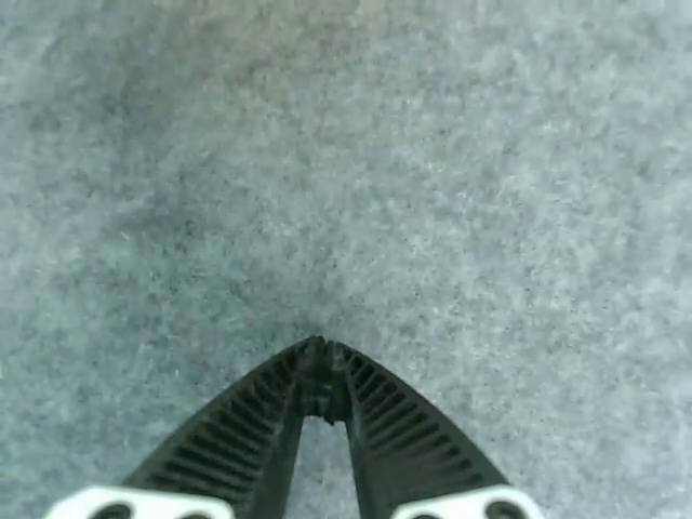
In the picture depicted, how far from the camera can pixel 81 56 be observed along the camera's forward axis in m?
0.16

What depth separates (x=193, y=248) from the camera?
0.476 ft

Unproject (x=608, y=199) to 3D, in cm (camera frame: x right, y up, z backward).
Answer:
(7.2, 1.8, -14.2)

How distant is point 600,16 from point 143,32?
0.478ft

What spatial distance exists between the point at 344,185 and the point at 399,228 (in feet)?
0.07

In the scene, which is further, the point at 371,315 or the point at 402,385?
the point at 371,315

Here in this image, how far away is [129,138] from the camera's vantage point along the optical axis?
153 mm

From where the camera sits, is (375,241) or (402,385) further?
(375,241)

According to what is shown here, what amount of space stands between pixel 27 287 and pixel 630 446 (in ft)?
0.58

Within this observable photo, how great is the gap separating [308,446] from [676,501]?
0.10 metres

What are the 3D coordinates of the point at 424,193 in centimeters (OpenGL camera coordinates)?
(2.0, 2.0, -14.5)

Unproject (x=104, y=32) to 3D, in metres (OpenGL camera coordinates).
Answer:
(-0.083, 0.074, -0.160)

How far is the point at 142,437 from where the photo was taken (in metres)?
0.14

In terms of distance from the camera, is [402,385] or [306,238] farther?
[306,238]

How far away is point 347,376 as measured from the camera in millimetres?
111

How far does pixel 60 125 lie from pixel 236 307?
3.24 inches

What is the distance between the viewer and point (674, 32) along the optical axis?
0.15 metres

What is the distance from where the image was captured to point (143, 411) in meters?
0.14

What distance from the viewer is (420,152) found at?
0.15 metres

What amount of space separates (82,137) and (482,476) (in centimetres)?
14.9

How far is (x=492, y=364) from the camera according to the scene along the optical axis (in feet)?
0.44
